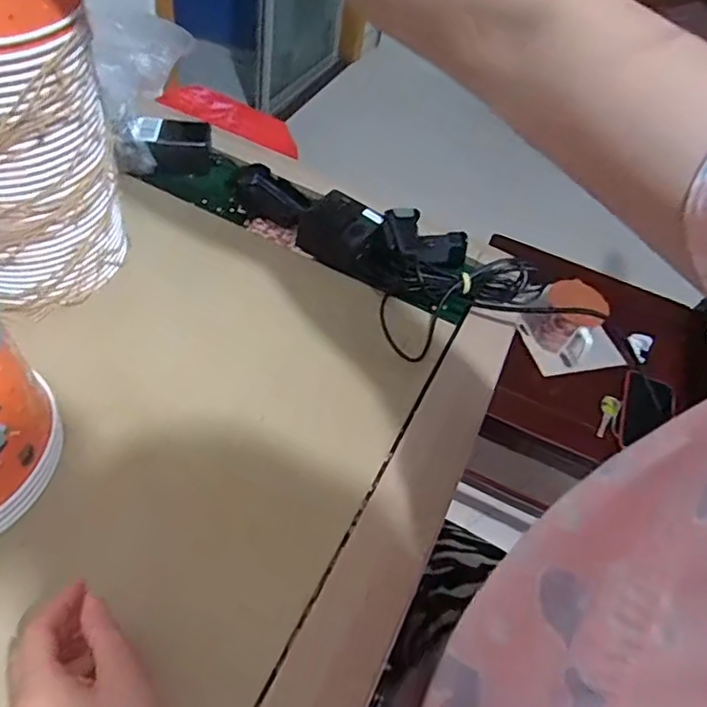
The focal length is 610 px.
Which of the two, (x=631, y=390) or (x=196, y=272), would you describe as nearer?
(x=196, y=272)

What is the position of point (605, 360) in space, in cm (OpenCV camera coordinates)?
(42.3, 0.0, 107.5)

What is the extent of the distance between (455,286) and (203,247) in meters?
0.28

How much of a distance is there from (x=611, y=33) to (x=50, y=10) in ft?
1.20

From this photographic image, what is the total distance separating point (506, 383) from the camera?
1075 millimetres

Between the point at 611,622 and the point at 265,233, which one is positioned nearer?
the point at 611,622

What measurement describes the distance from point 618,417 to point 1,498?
90.3cm

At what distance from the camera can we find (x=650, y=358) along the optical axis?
3.565 feet

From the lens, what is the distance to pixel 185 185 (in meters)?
0.73

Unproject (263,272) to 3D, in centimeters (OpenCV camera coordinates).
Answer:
(-10.2, -9.4, 66.0)

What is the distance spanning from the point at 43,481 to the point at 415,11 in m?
0.41

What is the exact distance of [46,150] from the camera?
461mm

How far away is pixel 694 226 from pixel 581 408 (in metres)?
0.86

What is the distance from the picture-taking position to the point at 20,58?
39.4 cm

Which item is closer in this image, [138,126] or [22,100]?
[22,100]

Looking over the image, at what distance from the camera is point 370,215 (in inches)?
26.63

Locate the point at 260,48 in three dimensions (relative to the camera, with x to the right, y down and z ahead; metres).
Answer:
(-0.356, -1.159, 2.137)

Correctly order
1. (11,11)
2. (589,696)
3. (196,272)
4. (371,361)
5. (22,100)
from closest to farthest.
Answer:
(589,696) → (11,11) → (22,100) → (371,361) → (196,272)

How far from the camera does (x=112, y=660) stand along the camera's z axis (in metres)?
0.35

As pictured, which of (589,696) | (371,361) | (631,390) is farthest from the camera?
(631,390)

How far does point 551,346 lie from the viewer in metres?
1.08

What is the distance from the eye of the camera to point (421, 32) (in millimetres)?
297

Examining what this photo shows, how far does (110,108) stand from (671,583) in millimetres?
689
